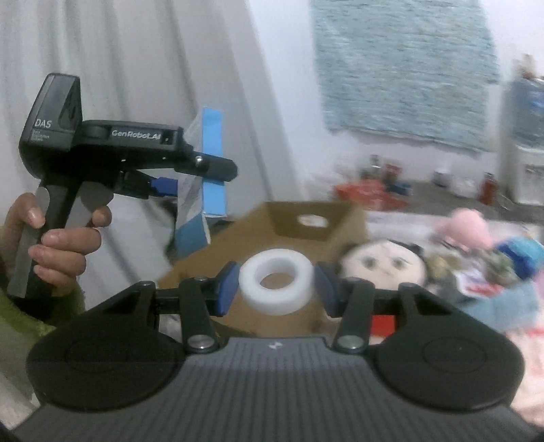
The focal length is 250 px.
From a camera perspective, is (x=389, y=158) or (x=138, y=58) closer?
(x=138, y=58)

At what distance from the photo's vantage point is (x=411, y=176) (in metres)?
1.720

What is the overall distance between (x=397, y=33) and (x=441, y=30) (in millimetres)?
314

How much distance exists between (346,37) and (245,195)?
1.390 metres

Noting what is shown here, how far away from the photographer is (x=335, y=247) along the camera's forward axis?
46.0cm

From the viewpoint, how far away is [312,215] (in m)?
0.639

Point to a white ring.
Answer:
(275, 284)

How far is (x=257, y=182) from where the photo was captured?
6.271ft

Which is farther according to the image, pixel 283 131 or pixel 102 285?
pixel 283 131

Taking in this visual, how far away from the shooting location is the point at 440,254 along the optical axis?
1.525ft

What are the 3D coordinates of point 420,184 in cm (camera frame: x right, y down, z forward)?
(107.0, -22.3, 164.2)

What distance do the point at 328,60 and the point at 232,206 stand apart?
50.97 inches

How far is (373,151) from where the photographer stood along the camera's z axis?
5.878ft

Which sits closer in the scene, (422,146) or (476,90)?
(476,90)

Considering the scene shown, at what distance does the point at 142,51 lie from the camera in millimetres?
1226

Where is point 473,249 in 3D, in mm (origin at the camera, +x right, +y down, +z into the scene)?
(417, 72, 409)

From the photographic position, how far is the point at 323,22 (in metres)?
1.449

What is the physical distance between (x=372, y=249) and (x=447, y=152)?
61.47 inches
